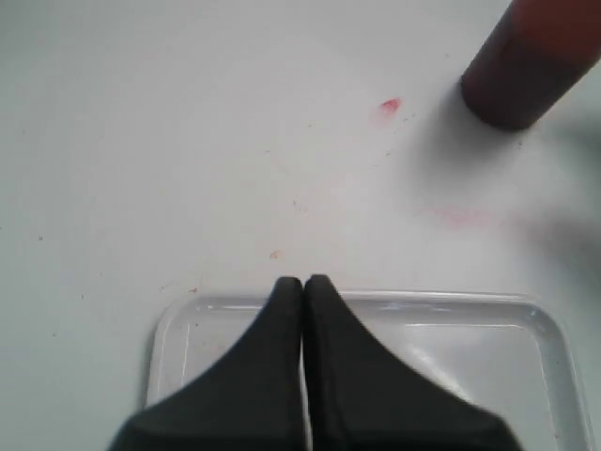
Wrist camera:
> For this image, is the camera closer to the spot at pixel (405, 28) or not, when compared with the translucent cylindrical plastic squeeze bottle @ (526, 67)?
No
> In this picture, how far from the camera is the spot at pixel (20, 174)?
31.5 centimeters
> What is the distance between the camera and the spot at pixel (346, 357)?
7.7 centimeters
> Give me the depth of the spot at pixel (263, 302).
29.9 centimeters
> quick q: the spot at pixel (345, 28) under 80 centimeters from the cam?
Yes
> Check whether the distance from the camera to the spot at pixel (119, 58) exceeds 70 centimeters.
No
